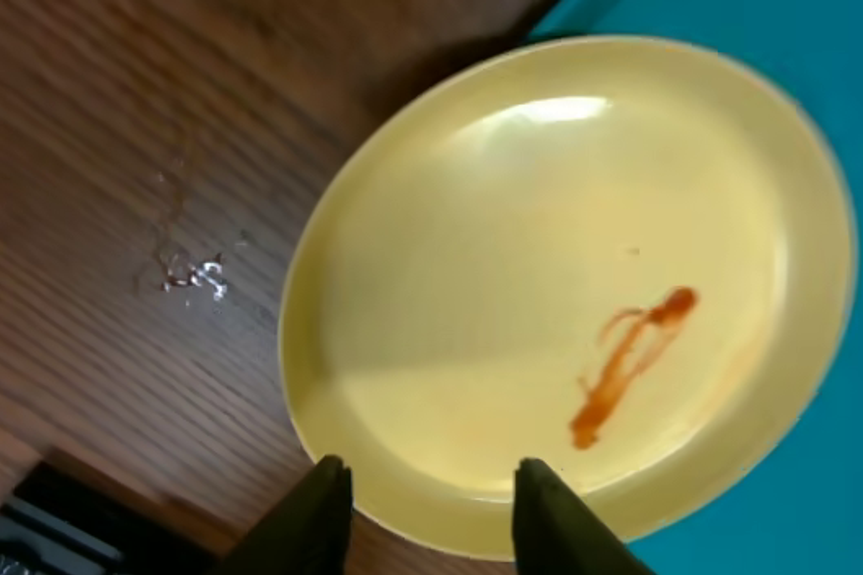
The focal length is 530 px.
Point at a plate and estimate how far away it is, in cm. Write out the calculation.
Location: (578, 280)
Endpoints: (280, 341), (856, 248)
Size in pixels = sqrt((856 - 280)^2 + (341 - 248)^2) = 583 px
Physical size ≈ 19.1 cm
Depth = focal length * physical size / size in pixels = 530 * 19.1 / 583 = 17.4 cm
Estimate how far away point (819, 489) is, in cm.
23.3
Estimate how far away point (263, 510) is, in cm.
23.3
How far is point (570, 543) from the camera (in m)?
0.064
